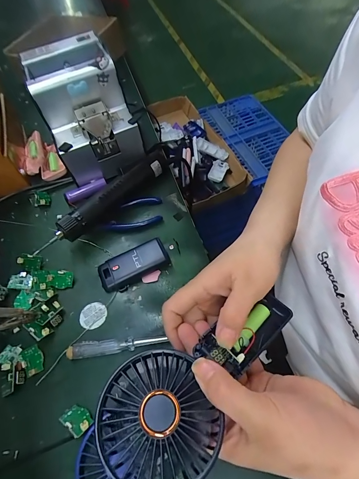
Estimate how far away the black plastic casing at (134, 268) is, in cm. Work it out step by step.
Endpoints: (100, 281), (166, 251)
True span ≈ 9.7 cm
Span in pixels = √((166 - 100)² + (281 - 251)²) = 72 px
Focal length ≈ 280 px
Depth = focal length · true span / span in pixels = 280 · 9.7 / 72 = 37.7 cm
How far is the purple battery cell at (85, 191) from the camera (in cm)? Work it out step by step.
Endpoints: (65, 200), (106, 182)
True span ≈ 7.2 cm
Span in pixels = √((106 - 65)² + (200 - 182)²) = 45 px
Depth = focal length · true span / span in pixels = 280 · 7.2 / 45 = 44.8 cm
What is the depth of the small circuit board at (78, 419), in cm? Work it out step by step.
Endpoints: (66, 409), (85, 432)
True span ≈ 3.0 cm
Span in pixels = √((85 - 66)² + (432 - 409)²) = 30 px
Depth = focal length · true span / span in pixels = 280 · 3.0 / 30 = 28.0 cm
